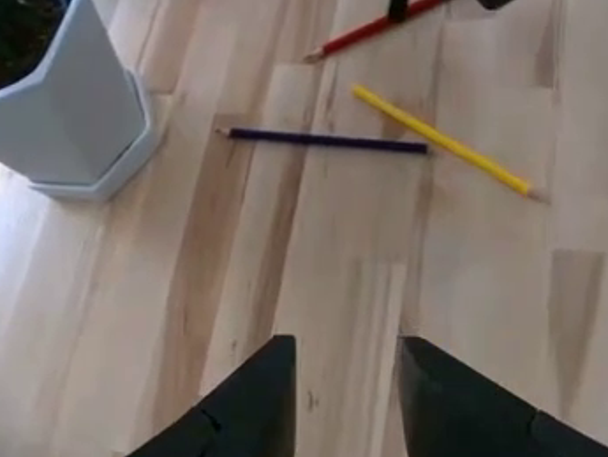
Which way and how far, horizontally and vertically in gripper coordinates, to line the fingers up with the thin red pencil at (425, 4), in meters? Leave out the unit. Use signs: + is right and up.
0.088, 0.098
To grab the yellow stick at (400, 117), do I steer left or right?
right
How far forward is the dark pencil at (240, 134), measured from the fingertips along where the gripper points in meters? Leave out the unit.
0.382
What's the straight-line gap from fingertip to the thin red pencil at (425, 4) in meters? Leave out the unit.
0.439
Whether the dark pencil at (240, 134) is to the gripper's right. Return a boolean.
False
